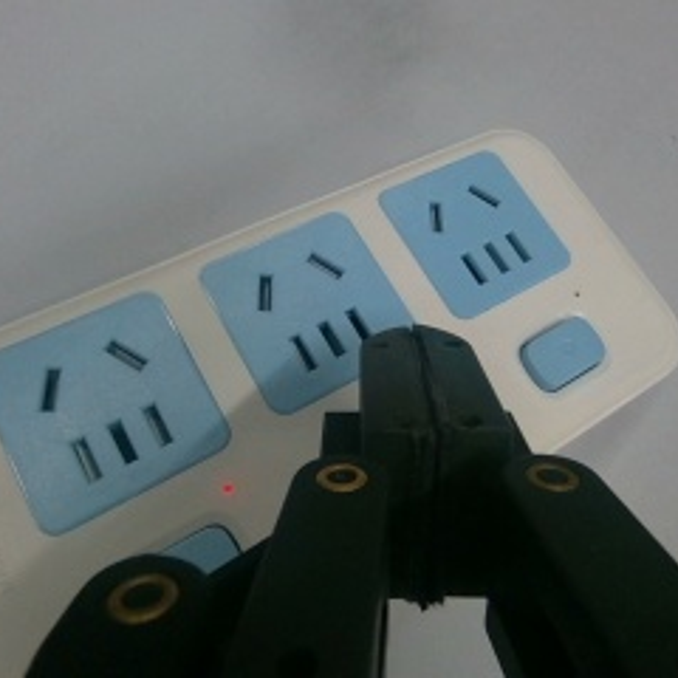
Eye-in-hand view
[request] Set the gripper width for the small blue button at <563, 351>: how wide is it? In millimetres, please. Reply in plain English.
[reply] The physical width of the small blue button at <563, 351> comes out to 11 millimetres.
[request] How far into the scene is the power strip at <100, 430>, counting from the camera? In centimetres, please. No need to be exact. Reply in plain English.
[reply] The range from the camera to the power strip at <100, 430> is 11 centimetres.
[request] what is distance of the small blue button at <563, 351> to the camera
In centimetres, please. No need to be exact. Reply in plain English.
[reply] Looking through the camera, the small blue button at <563, 351> is about 13 centimetres away.
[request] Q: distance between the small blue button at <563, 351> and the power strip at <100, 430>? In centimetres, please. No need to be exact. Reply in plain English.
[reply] The 3D distance between the small blue button at <563, 351> and the power strip at <100, 430> comes to 9 centimetres.
